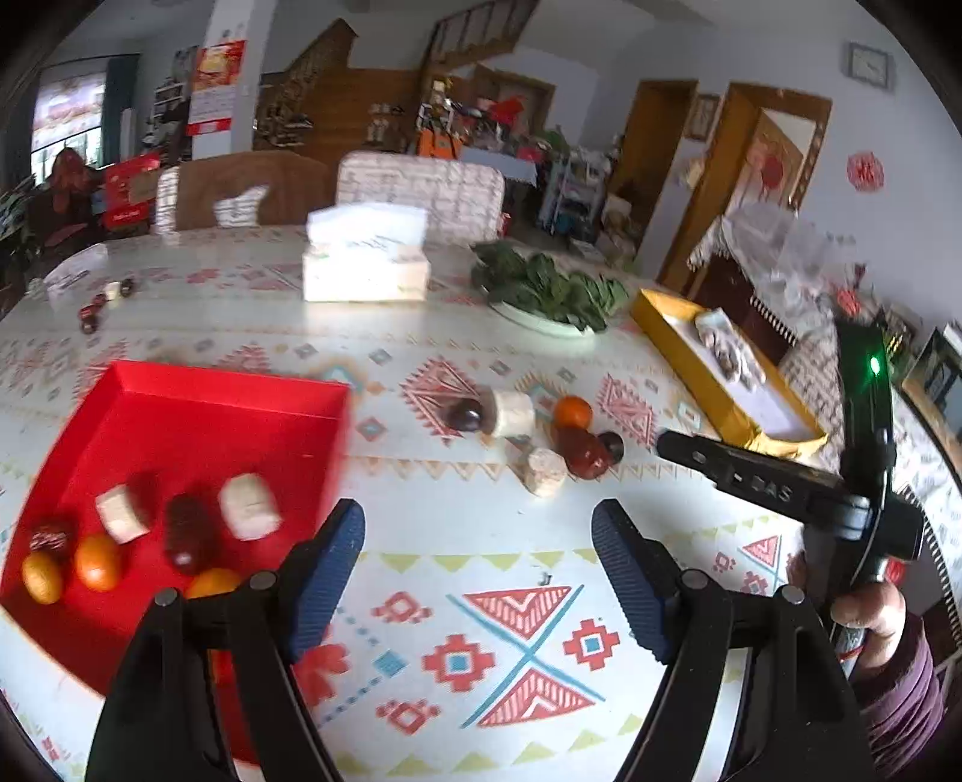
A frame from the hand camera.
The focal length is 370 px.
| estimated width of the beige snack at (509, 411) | 1.5 inches |
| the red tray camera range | 8.0 inches |
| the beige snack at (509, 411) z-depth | 10.5 inches |
